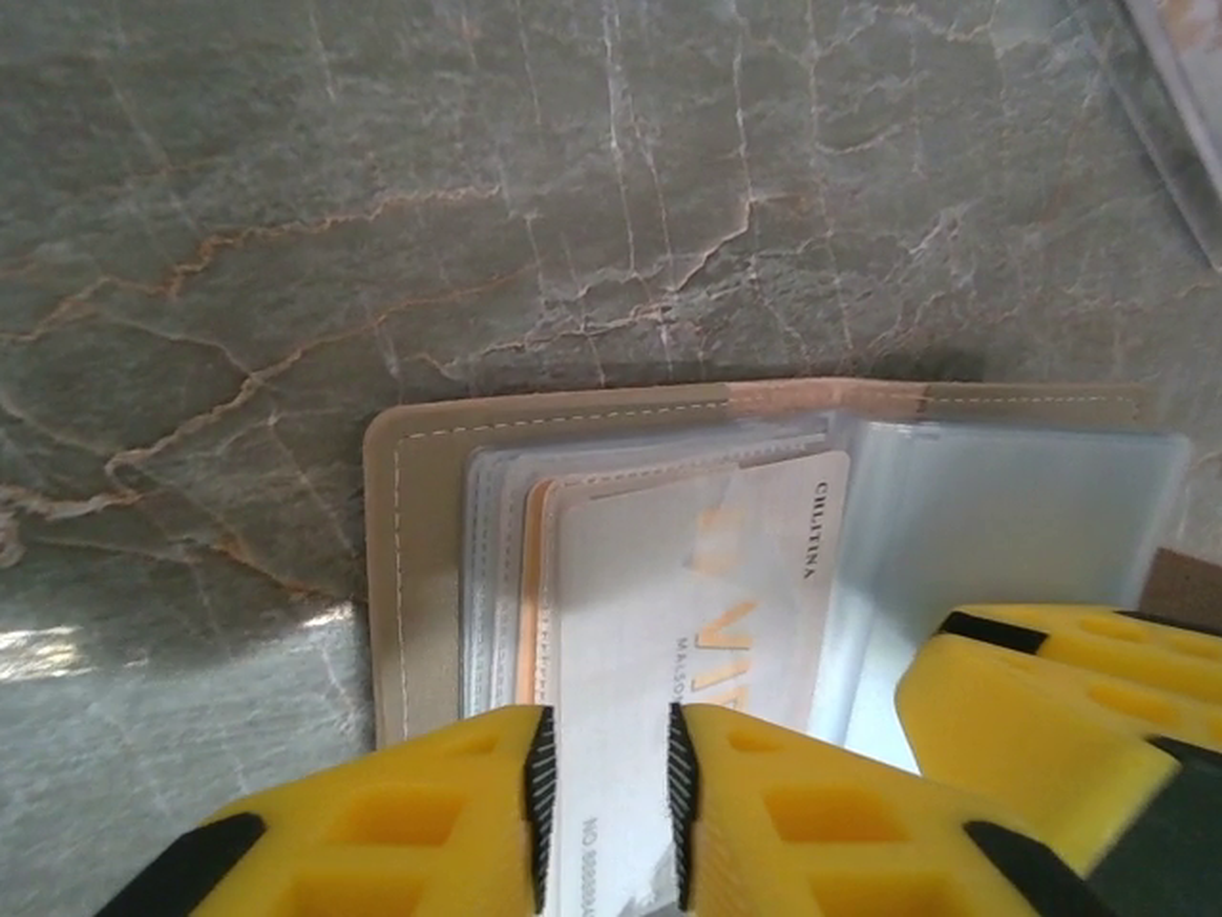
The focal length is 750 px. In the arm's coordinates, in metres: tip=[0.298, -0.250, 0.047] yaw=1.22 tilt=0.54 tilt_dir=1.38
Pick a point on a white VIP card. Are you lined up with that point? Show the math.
White VIP card: pixel (694, 581)
Going straight down, the gripper lands at: (545, 660)
Offset right in the picture ≈ 0.026 m
Offset up in the picture ≈ 0.005 m
Picture right, in the arm's axes = (cos(yaw), sin(yaw)) = (cos(1.22), sin(1.22)) = (0.344, 0.939)
Picture up, in the arm's axes = (-sin(yaw), cos(yaw)) = (-0.939, 0.344)
Move = offset right × picture right + offset up × picture up = 0.026 × (0.344, 0.939) + 0.005 × (-0.939, 0.344) = (0.004, 0.026) m
Goal = tip + move = (0.298, -0.250) + (0.004, 0.026) = (0.302, -0.224) m
Distance to move = √(0.004² + 0.026²) = 0.026 m
Lined up (within 0.02 m)? 0.026 ≥ 0.02, so no
